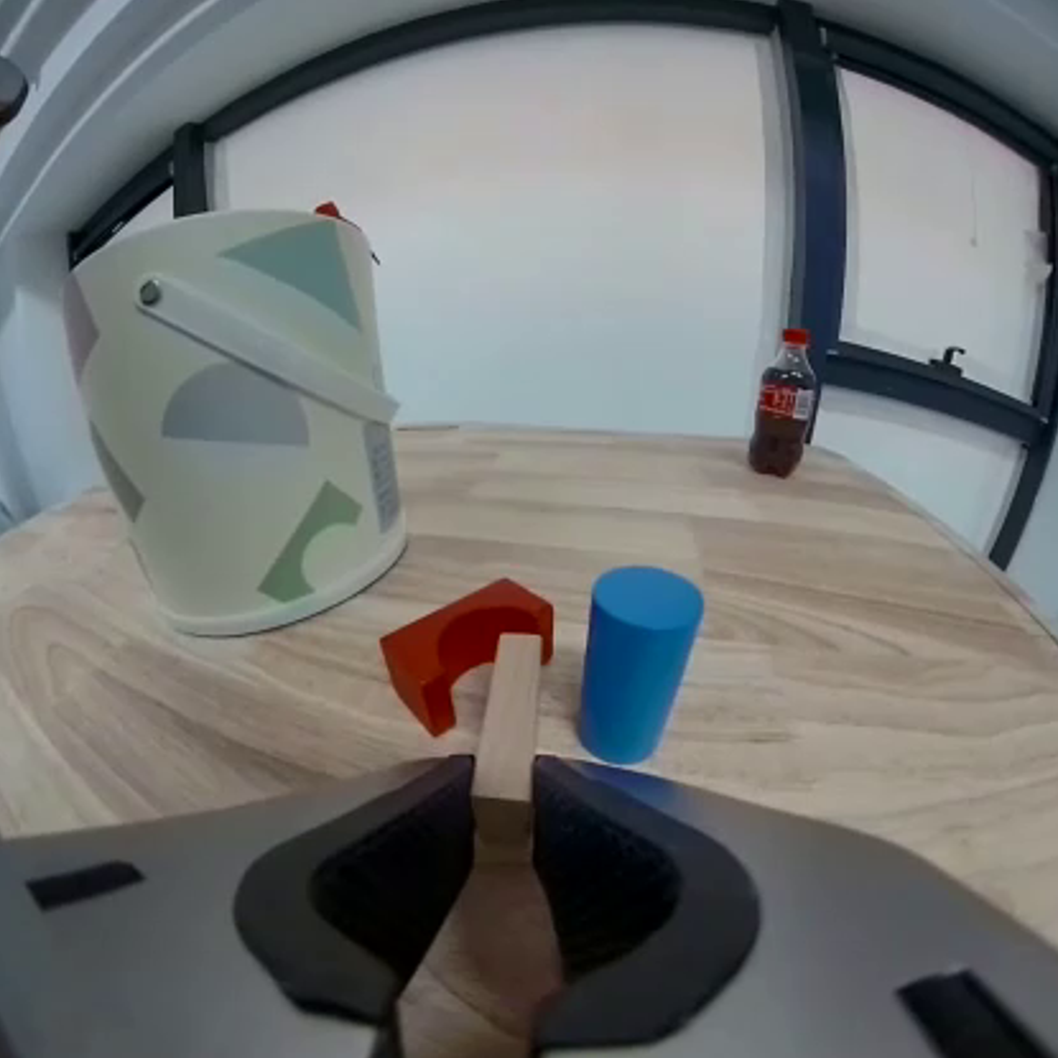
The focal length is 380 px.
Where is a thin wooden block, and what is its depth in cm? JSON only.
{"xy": [503, 789], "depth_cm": 10.0}
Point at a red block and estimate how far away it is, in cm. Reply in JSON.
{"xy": [439, 646], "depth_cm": 13.4}
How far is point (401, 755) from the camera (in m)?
0.124
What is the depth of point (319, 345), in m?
0.150
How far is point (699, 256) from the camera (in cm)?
67.3
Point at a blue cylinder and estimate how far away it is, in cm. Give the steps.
Position in the image: (643, 610)
Edge pixels: (587, 659), (683, 670)
Size in pixels = √((683 − 587)² + (670 − 659)²) = 97 px
Actual size ≈ 2.6 cm
Depth = focal length × actual size ÷ size in pixels = 380 × 2.6 ÷ 97 = 10.2 cm
